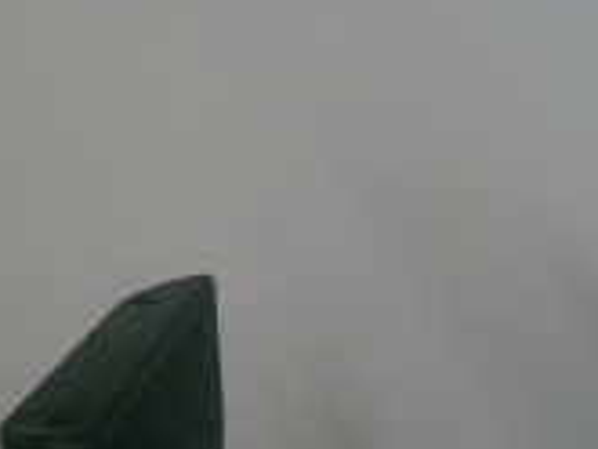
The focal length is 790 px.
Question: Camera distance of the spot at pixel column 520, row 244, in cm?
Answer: 19.3

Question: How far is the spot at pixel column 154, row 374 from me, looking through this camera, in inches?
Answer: 3.1

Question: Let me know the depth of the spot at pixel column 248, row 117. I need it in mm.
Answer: 216

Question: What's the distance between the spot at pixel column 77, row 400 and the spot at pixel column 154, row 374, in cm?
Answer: 0.8

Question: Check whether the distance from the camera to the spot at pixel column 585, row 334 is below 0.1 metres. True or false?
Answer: False

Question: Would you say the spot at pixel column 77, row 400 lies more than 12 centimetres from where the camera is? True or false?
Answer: False

